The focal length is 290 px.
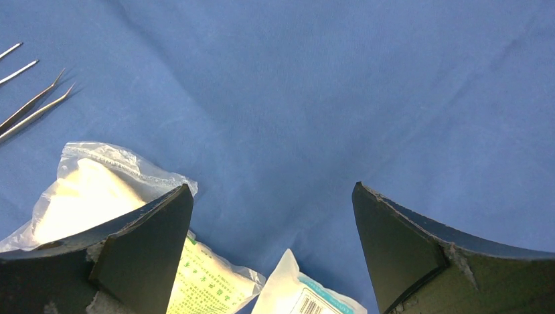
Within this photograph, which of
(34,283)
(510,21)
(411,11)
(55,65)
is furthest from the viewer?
(510,21)

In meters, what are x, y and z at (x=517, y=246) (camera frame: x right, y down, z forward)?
(0.253, 0.094, 0.305)

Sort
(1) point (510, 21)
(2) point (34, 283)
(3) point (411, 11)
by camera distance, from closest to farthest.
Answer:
1. (2) point (34, 283)
2. (3) point (411, 11)
3. (1) point (510, 21)

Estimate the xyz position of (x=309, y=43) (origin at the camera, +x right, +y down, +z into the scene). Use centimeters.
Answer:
(2.7, -9.7, 24.8)

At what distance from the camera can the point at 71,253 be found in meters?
0.064

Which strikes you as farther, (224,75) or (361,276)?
(361,276)

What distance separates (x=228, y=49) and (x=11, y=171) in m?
0.187

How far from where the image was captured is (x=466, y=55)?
0.914 ft

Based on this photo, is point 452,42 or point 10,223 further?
point 452,42

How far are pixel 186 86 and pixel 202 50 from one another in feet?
0.103

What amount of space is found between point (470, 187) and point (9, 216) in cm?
40.1

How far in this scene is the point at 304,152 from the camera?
25.3cm

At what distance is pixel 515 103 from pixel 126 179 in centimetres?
37.0

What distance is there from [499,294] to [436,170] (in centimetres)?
25.2

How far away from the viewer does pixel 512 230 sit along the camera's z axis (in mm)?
303

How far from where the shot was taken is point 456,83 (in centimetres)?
27.8

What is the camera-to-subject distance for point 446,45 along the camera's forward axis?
0.898 ft

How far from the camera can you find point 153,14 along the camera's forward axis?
0.223 metres

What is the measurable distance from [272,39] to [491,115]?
23.0 cm

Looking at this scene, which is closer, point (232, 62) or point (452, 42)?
point (232, 62)

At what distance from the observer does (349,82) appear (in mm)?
257

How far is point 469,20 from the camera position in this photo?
10.90 inches

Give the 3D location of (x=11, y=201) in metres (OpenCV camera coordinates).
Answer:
(-0.198, 0.033, 0.212)
